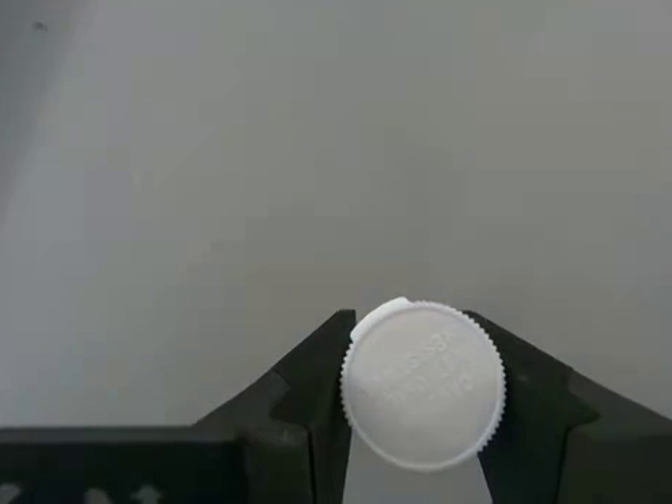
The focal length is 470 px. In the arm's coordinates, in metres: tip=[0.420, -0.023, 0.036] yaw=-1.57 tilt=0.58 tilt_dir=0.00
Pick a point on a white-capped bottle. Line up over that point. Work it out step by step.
White-capped bottle: pixel (421, 385)
Spot straight below the gripper: (407, 331)
Error right in the picture ≈ -0.001 m
Error up in the picture ≈ -0.011 m
Picture right, in the arm's axes = (cos(yaw), sin(yaw)) = (cos(-1.57), sin(-1.57)) = (0.001, -1.000)
Picture up, in the arm's axes = (-sin(yaw), cos(yaw)) = (1.000, 0.001)
Move = error right × picture right + error up × picture up = -0.001 × (0.001, -1.000) + (-0.011) × (1.000, 0.001) = (-0.011, 0.001) m
New position = tip + move = (0.420, -0.023) + (-0.011, 0.001) = (0.409, -0.022) m
Length of the move = √((-0.011)² + 0.001²) = 0.011 m
Lined up before the move (within 0.02 m)? 0.011 < 0.02, so yes
